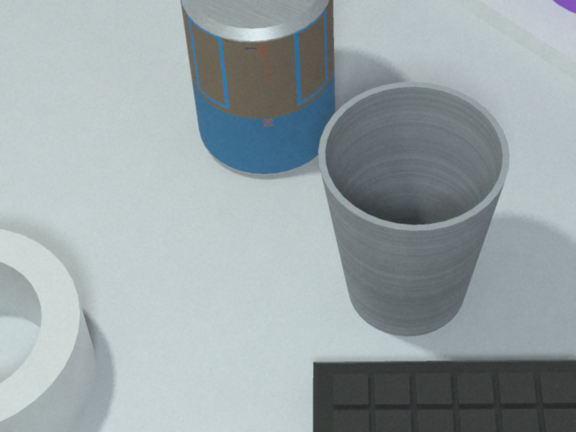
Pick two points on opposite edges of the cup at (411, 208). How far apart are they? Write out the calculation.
Physical size ~ 7.8 cm
Opposite edges: (322, 177), (486, 234)
Size in pixels = sqrt((486 - 322)**2 + (234 - 177)**2) = 174 px
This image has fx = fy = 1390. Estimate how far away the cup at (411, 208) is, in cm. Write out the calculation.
Distance = focal length * physical size / size in pixels = 1390 * 7.8 / 174 = 62.3 cm
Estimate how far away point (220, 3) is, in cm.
65.8
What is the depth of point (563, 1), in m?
0.778
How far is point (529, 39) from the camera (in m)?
0.775
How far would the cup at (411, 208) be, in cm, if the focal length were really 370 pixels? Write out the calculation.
Distance = focal length * physical size / size in pixels = 370 * 7.8 / 174 = 16.6 cm
